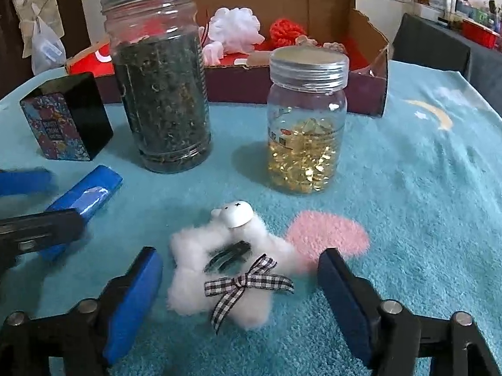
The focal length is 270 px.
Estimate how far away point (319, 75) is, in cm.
11.2
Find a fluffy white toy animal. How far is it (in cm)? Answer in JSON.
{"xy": [234, 223], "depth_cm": 12.6}
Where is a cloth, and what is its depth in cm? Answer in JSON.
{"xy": [437, 208], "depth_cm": 13.7}
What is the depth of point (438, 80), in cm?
31.1
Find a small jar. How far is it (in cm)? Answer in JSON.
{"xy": [306, 101], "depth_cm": 12.2}
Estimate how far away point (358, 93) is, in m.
0.210
